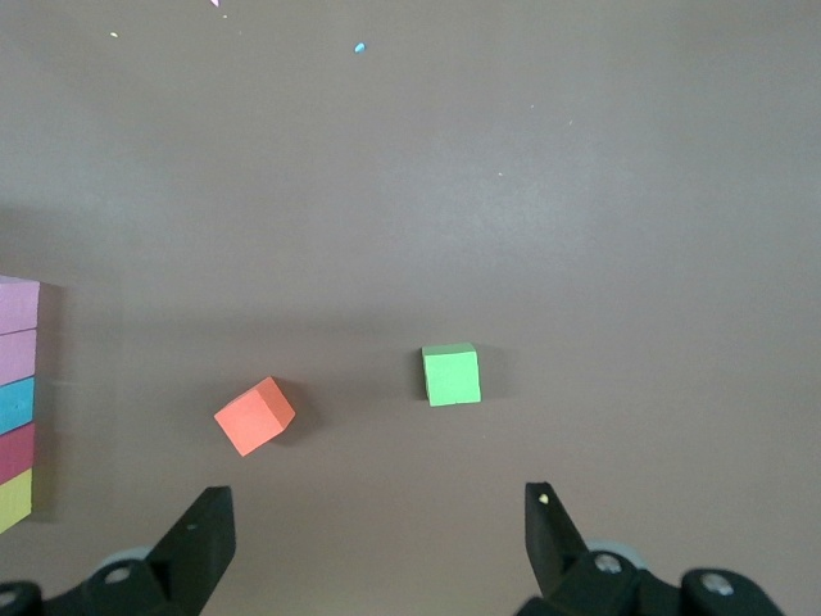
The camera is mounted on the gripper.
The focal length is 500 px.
Q1. How big is the sideways gap from the hand to the green cube located at (449, 375), and which way, in cm? A rough figure will do.
A1. Right: 6cm.

Q2. From this vantage point, how far off is the green cube located at (449, 375), in cm? A rough figure will do.
A2. 56cm.

